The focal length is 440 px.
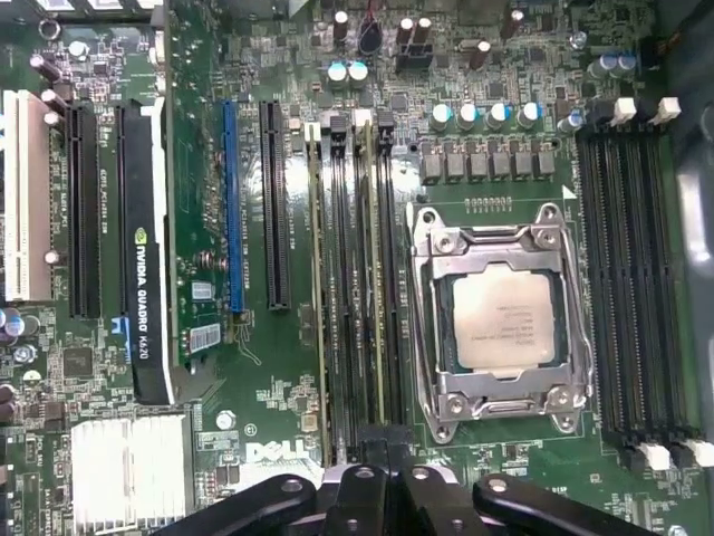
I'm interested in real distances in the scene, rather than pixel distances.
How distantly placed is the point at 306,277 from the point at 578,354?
125 mm

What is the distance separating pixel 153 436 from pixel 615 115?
0.237 metres

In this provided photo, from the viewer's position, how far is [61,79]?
19.3 cm

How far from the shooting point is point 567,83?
20.6 cm

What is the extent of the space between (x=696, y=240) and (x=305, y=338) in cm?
18.4

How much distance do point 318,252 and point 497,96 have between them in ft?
0.361

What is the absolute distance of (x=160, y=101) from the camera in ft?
0.424

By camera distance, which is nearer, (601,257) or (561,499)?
(561,499)

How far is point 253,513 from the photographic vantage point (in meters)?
0.096

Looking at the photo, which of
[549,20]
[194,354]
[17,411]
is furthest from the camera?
[549,20]

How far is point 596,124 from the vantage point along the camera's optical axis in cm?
19.1

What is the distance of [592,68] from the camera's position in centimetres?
20.5

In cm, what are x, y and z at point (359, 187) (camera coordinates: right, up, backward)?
(0.2, 3.9, -19.6)

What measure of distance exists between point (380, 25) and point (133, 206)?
145 millimetres

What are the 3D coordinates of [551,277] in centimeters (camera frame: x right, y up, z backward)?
(8.7, -0.1, -19.5)

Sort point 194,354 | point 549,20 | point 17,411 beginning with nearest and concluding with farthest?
point 194,354 < point 17,411 < point 549,20

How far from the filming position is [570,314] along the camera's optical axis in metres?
0.197

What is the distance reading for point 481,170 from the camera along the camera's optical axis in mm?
195

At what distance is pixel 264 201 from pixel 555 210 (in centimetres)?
13.0

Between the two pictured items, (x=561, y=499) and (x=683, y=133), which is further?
(x=683, y=133)

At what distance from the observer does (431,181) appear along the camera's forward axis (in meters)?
0.197

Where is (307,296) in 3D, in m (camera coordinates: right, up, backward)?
(-0.021, -0.010, -0.193)
